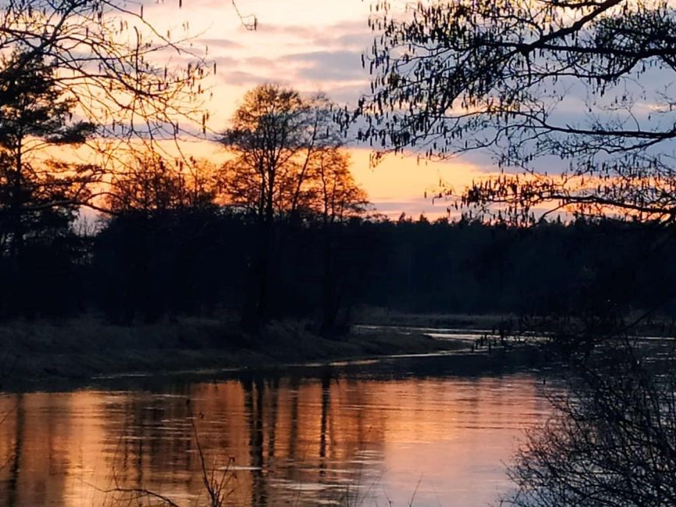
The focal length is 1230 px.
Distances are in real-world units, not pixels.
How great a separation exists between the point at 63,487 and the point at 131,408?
12.4 meters

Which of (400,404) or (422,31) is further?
(400,404)

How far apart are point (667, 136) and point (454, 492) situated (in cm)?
1134

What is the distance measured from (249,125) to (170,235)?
4491cm

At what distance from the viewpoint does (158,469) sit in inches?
801

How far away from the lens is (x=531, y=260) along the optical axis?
8680 millimetres

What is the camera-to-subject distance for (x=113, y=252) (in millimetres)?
49814

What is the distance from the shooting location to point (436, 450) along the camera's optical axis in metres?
23.3

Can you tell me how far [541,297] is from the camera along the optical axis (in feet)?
28.8

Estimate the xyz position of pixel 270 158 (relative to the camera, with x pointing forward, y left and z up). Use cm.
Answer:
(5500, 303, 426)

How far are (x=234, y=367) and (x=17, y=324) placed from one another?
29.3 feet

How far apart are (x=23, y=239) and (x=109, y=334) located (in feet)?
15.7

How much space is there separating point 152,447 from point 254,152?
3233cm

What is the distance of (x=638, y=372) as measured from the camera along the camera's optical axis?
1296 centimetres

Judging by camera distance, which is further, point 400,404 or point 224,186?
point 224,186

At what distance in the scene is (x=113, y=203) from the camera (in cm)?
736

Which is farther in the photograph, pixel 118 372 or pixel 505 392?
pixel 118 372

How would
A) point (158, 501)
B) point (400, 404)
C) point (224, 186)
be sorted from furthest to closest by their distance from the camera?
point (224, 186) > point (400, 404) > point (158, 501)

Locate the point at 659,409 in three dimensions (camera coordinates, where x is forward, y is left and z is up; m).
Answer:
(12.95, -3.37, -1.64)

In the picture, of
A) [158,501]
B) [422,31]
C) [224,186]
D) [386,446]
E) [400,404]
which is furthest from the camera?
[224,186]

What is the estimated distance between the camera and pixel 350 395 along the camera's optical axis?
3528 centimetres

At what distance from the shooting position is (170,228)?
8.57 meters

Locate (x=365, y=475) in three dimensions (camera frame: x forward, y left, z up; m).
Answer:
(20.38, -0.46, -3.68)
